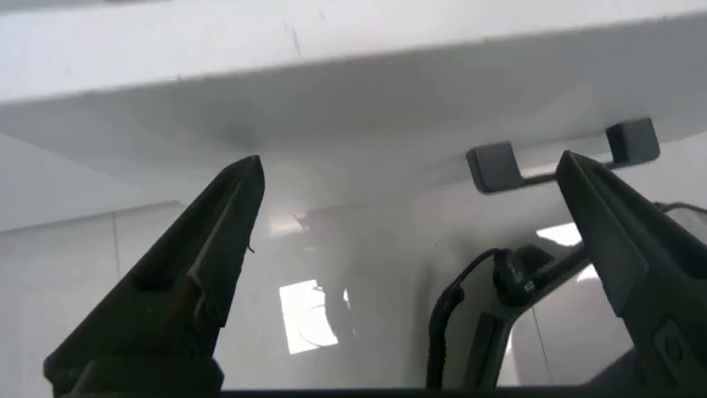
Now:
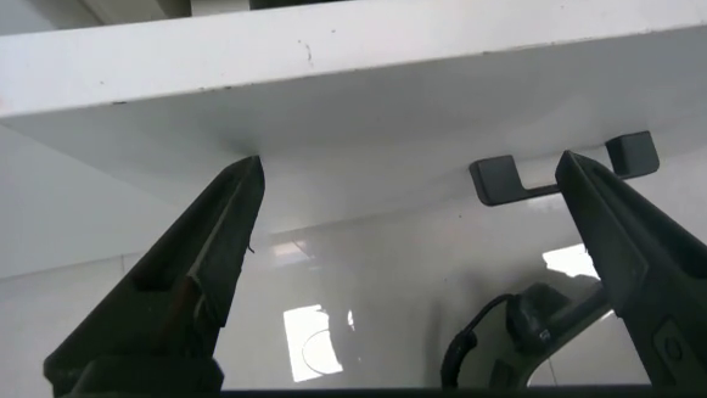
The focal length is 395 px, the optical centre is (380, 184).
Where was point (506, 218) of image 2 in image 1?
hidden
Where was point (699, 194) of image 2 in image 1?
[687, 160]
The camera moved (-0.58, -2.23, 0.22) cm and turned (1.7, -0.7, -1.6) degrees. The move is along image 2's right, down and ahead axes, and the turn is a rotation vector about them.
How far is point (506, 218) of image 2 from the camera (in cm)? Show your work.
In image 1: hidden, so can't triangulate
Depth by eye ≈ 62.5 cm
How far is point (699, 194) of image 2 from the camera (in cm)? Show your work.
In image 1: (687, 160)
Lens distortion: too large to triangulate
Depth by eye ≈ 65.3 cm
